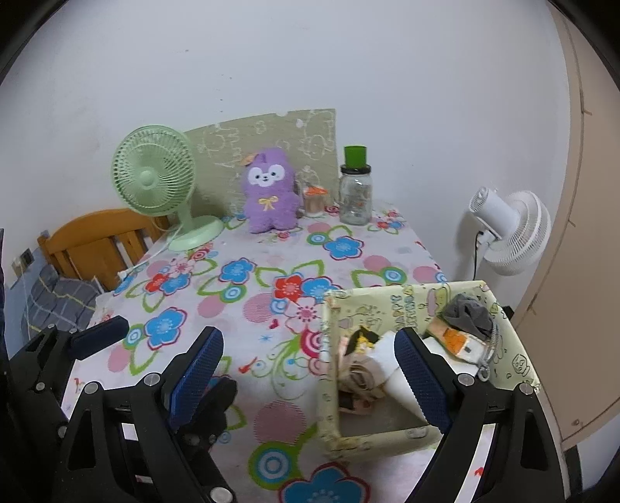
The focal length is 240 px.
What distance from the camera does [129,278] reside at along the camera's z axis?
0.46 metres

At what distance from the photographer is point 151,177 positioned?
0.39 metres

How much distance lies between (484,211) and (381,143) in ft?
1.15

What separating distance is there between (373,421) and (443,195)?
0.71m

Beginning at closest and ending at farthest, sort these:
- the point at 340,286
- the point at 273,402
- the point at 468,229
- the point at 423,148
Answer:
the point at 273,402, the point at 340,286, the point at 423,148, the point at 468,229

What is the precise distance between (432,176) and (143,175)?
771 millimetres

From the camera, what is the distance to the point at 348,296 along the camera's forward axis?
9.39 inches

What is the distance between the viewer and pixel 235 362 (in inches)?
11.28

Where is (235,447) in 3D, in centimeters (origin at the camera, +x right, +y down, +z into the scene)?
(-7.8, 19.5, 19.2)

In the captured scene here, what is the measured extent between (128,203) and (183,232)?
17.9 centimetres

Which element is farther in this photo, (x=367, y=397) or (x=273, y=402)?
(x=273, y=402)

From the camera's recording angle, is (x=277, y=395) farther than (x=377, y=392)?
Yes

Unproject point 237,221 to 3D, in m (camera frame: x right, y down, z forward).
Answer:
(-0.199, -0.124, 0.648)

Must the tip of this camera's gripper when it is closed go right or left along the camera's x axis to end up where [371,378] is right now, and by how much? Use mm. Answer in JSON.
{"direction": "right", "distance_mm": 51}

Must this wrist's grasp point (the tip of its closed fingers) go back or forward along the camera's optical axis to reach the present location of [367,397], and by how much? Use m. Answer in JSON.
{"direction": "forward", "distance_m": 0.078}

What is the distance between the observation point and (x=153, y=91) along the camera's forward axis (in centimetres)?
44.4

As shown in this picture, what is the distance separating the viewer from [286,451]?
0.19 m

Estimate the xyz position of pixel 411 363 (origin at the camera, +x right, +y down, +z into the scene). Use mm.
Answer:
(46, 43, 93)

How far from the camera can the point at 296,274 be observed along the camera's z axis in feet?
1.41

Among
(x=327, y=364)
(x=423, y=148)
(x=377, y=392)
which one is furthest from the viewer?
(x=423, y=148)

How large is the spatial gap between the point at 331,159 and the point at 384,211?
0.674 ft

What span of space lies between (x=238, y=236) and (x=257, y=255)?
113mm

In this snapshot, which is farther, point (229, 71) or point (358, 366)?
point (229, 71)

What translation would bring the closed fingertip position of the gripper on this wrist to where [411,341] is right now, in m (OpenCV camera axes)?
(0.045, -0.002, -0.032)

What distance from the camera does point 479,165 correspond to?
0.59 meters

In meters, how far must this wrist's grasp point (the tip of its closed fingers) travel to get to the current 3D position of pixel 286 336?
0.20

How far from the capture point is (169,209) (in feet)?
1.55
